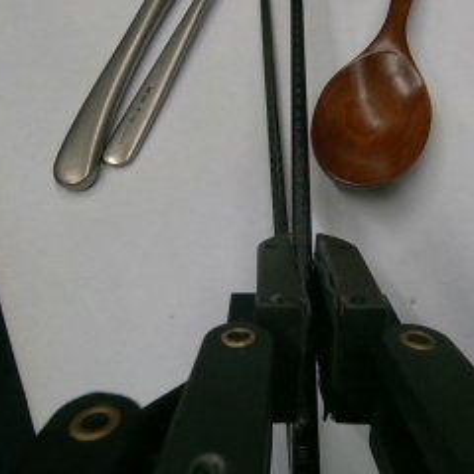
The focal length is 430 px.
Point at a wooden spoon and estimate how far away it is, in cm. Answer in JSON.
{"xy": [372, 113], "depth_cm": 14.8}
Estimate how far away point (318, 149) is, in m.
0.14
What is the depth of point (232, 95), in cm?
17.8
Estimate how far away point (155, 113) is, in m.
0.18
